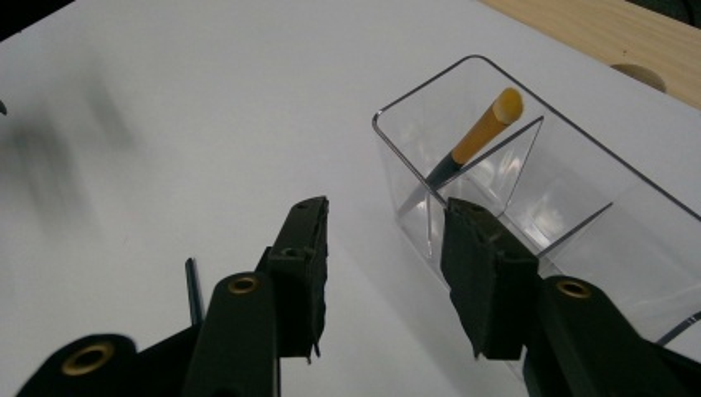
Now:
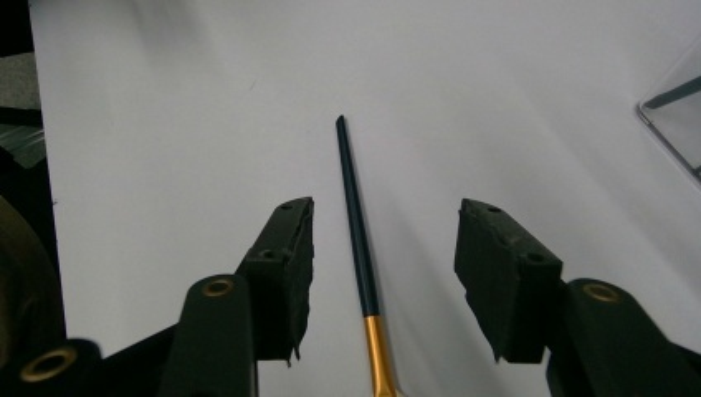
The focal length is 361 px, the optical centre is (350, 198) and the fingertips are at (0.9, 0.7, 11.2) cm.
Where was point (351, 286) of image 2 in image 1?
out of view
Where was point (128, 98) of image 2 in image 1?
[27, 265]
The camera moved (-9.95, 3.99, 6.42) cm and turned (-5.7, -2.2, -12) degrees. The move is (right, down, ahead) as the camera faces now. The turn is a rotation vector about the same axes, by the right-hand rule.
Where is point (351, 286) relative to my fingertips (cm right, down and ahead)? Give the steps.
Same point in image 1: out of view, so can't triangulate
Estimated depth ≈ 16.8 cm
Right of the camera = (x − centre x) × depth ÷ focal length = (351 − 350) × 16.8 ÷ 361 = 0.0 cm
Down from the camera = (y − centre y) × depth ÷ focal length = (286 − 198) × 16.8 ÷ 361 = 4.1 cm
Offset = (right, down, depth) − fingertips = (0.0, 4.1, 16.8) − (0.9, 0.7, 11.2) = (-0.9, 3.4, 5.6) cm
Would closing now pinch that exact spot? no
